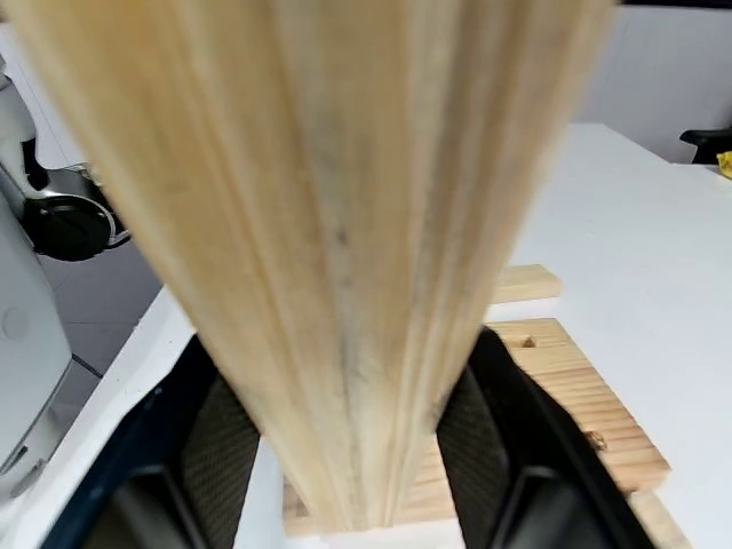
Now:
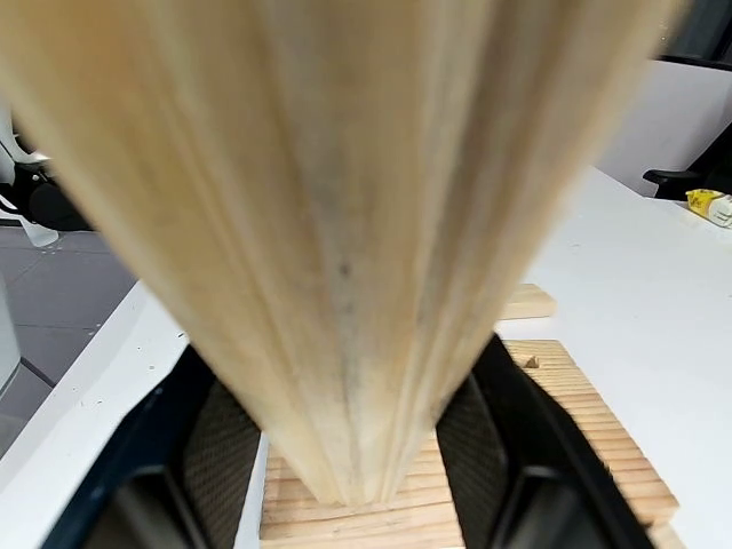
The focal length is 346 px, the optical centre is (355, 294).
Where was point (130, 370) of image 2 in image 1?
[164, 361]
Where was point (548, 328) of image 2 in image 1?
[552, 308]
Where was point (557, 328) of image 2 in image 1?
[562, 307]
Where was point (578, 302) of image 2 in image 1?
[586, 280]
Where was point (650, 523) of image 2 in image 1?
[634, 490]
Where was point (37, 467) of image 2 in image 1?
[90, 446]
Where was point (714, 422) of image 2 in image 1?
[719, 395]
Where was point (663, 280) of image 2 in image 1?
[682, 252]
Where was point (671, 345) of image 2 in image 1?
[682, 320]
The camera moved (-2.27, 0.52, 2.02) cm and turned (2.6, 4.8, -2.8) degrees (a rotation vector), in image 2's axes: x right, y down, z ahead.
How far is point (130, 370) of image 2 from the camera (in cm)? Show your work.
Same point in image 1: (164, 361)
Lens distortion: small
Without the rotation = (164, 361) rotated by (-2.6, -4.8, 2.8) degrees = (118, 371)
Parallax in x = 118 − 130 = -12 px
Pixels from centre = 118 − 355 = -237 px
Depth = (focal length × move right − pixels from centre × move ahead) ÷ parallax = (346 × (-2.27) − (-237) × 2.02) ÷ (-12) = (-785.42 − (-478.74)) ÷ (-12) = -306.68 ÷ (-12) = 25.6 cm
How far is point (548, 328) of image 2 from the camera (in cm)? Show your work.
Same point in image 1: (552, 308)
Lens distortion: small
Without the rotation = (552, 308) rotated by (-2.6, -4.8, 2.8) degrees = (515, 331)
Parallax in x = 515 − 548 = -33 px
Pixels from centre = 515 − 355 = 160 px
Depth = (focal length × move right − pixels from centre × move ahead) ÷ parallax = (346 × (-2.27) − 160 × 2.02) ÷ (-33) = (-785.42 − 323.2) ÷ (-33) = -1108.62 ÷ (-33) = 33.6 cm
